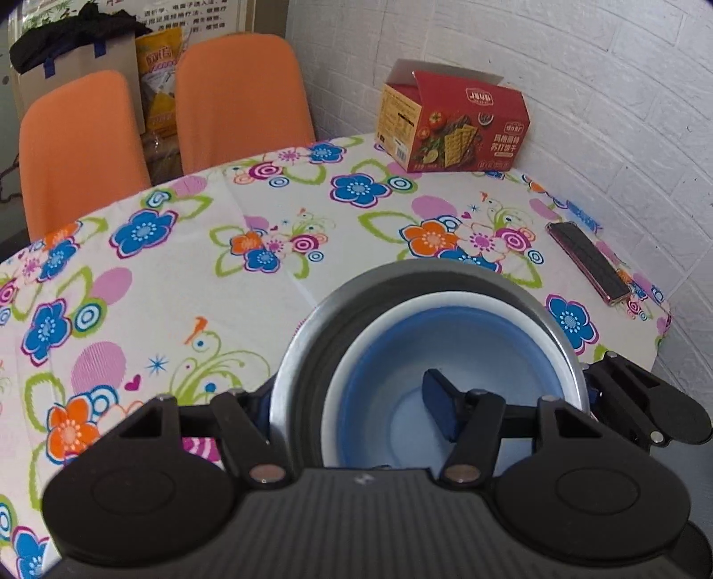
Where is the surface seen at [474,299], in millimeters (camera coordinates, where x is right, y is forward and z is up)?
(47, 141, -2)

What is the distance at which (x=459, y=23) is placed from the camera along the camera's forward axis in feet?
1.619

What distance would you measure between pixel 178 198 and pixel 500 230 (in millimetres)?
436

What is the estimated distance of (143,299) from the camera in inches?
10.65

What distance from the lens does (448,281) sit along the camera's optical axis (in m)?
0.147

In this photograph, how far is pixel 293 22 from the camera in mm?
930

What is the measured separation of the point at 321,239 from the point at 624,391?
314 millimetres

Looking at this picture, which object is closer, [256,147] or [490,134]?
[490,134]

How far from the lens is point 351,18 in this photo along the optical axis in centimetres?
71.1

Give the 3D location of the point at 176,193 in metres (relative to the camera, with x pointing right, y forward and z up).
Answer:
(-0.261, 0.383, 0.140)

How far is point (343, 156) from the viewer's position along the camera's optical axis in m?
0.491

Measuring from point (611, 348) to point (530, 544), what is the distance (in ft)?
1.262

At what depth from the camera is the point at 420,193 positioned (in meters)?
0.449

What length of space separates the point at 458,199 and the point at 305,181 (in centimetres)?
21.9

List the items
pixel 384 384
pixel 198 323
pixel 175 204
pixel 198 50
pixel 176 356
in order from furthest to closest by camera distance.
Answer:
pixel 198 50
pixel 175 204
pixel 198 323
pixel 176 356
pixel 384 384

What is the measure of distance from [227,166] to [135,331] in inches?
11.47

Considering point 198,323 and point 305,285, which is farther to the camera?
point 305,285

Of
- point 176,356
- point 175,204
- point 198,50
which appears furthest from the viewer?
point 198,50

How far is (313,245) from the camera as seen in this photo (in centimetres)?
35.0

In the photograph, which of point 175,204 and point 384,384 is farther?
point 175,204

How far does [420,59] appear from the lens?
24.52 inches

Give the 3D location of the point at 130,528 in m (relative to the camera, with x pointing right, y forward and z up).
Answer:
(-0.042, 0.036, -0.041)

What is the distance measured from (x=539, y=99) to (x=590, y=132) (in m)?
0.112
